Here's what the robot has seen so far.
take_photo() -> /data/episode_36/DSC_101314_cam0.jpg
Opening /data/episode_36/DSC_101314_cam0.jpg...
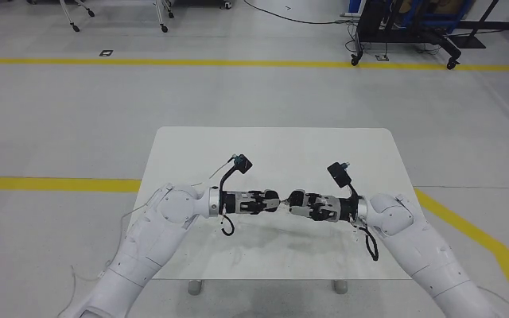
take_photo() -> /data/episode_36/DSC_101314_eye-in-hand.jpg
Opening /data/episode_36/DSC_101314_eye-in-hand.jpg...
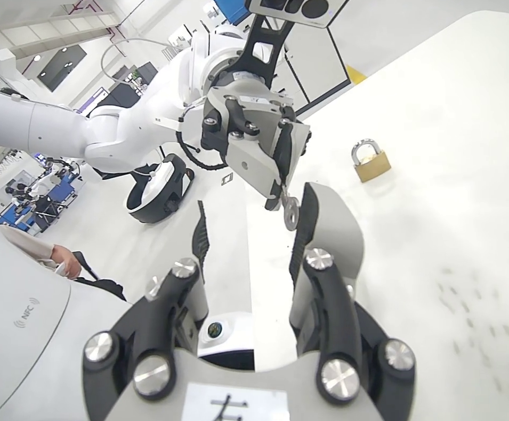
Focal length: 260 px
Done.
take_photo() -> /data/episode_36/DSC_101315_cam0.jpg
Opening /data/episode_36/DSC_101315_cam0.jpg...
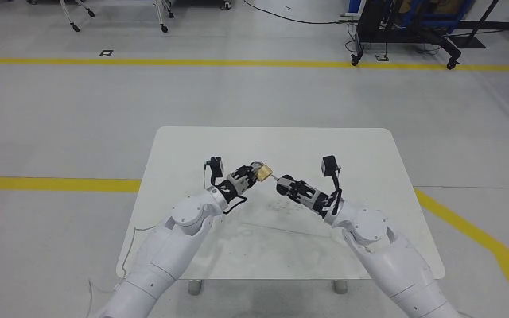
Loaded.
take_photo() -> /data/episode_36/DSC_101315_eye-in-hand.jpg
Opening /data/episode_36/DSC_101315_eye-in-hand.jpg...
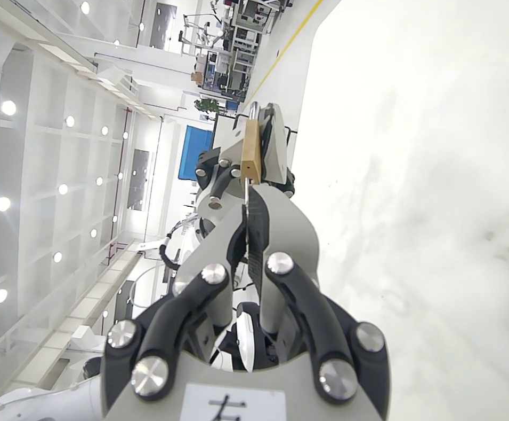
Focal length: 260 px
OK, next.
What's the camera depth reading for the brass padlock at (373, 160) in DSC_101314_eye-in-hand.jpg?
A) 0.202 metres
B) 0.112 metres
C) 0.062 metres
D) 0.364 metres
D) 0.364 metres

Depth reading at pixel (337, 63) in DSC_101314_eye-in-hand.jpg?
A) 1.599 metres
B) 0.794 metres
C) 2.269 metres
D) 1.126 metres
C) 2.269 metres

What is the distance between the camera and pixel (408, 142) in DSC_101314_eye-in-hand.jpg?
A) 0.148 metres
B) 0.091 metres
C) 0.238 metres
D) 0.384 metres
D) 0.384 metres

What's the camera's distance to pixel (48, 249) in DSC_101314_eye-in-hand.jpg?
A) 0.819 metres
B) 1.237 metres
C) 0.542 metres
B) 1.237 metres

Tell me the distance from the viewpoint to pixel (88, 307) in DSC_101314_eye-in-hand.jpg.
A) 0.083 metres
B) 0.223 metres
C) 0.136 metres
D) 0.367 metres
D) 0.367 metres

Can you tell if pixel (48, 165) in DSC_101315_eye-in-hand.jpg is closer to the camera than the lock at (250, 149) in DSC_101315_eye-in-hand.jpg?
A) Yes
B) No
B) No

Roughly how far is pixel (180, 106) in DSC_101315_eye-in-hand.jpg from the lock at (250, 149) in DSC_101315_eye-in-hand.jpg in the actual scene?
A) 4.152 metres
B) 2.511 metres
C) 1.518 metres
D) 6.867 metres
D) 6.867 metres

